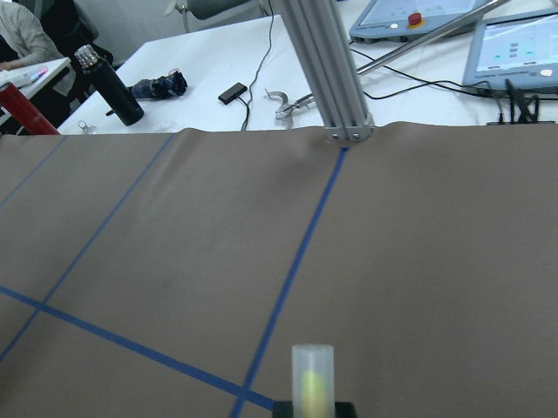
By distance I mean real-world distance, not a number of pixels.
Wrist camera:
The segment joining the spot at column 26, row 248 and the spot at column 255, row 79 has a length of 67.0 centimeters.
Measured from the camera, the spot at column 230, row 31 is 136.6 centimeters away.
The spot at column 226, row 302 lies at a distance from the spot at column 167, row 161 of about 37.2 centimeters.
The z-distance from the camera to the spot at column 167, row 161 is 76.6 centimeters.
